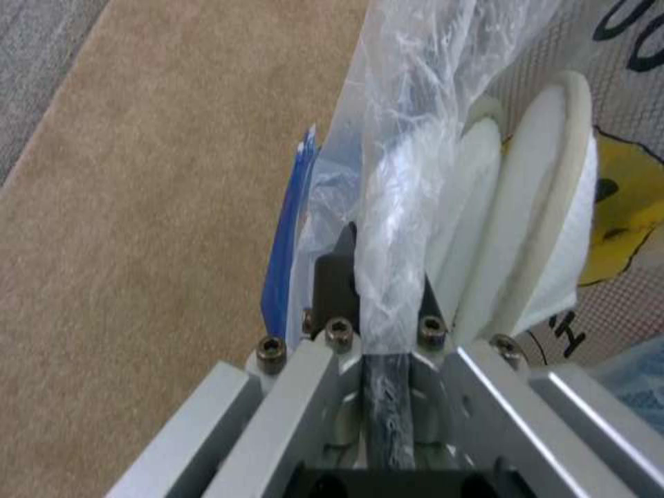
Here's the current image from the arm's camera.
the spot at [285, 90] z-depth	53.1 centimeters
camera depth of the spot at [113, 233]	41.1 centimeters
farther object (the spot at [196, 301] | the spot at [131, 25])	The spot at [131, 25]
